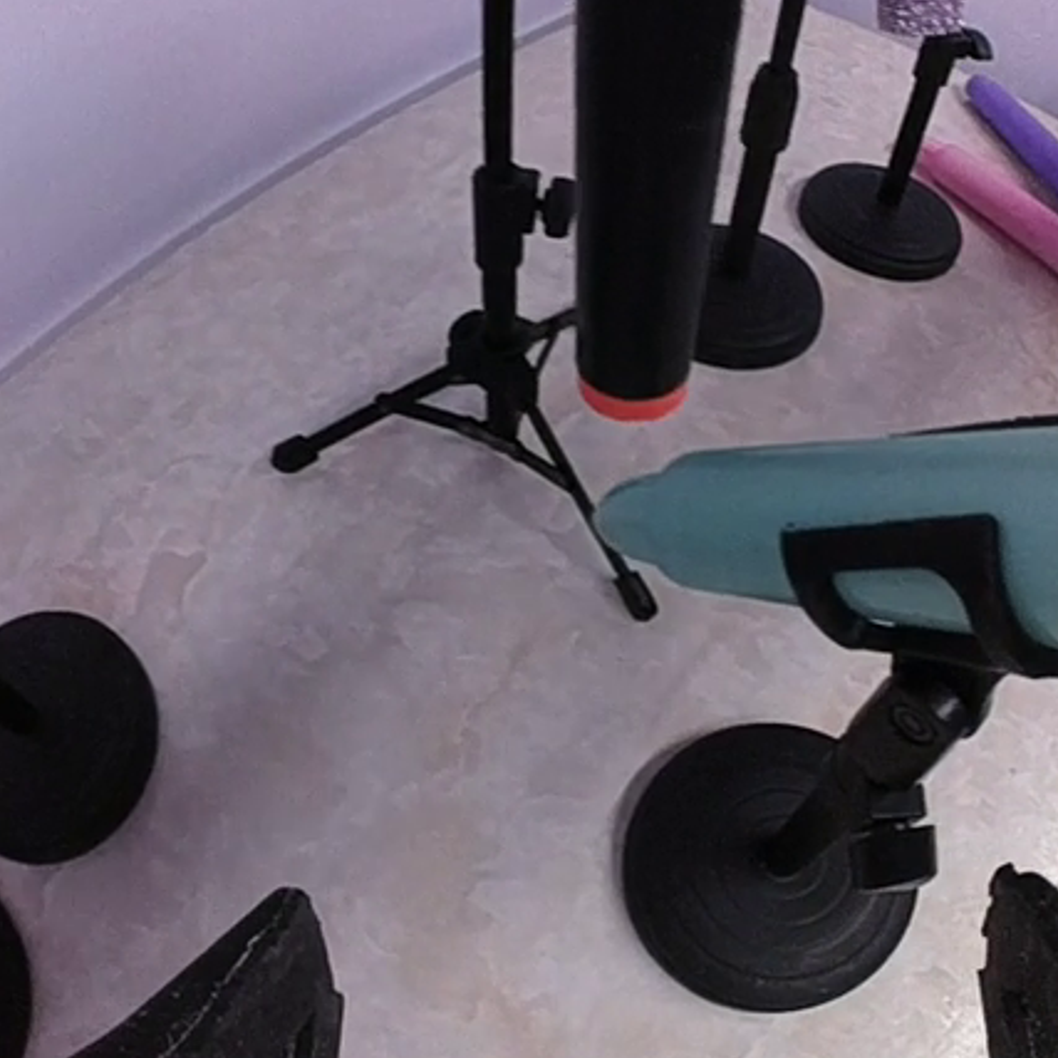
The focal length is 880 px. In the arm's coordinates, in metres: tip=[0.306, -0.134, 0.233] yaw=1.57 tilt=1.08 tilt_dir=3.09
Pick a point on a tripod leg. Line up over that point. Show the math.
Tripod leg: pixel (640, 605)
Spot straight below the gripper: (598, 1013)
Offset right in the image ≈ 0.015 m
Offset up in the image ≈ 0.164 m
Image right, in the arm's axes = (cos(yaw), sin(yaw)) = (cos(1.57), sin(1.57)) = (0.001, 1.000)
Image up, in the arm's axes = (-sin(yaw), cos(yaw)) = (-1.000, 0.001)
Move = offset right * image right + offset up * image up = 0.015 * (0.001, 1.000) + 0.164 * (-1.000, 0.001) = (-0.164, 0.015) m
Target = tip + move = (0.306, -0.134) + (-0.164, 0.015) = (0.142, -0.119) m
Distance to move = sqrt((-0.164)^2 + 0.015^2) = 0.165 m
Lined up before the move (within 0.02 m)? 0.165 >= 0.02, so no
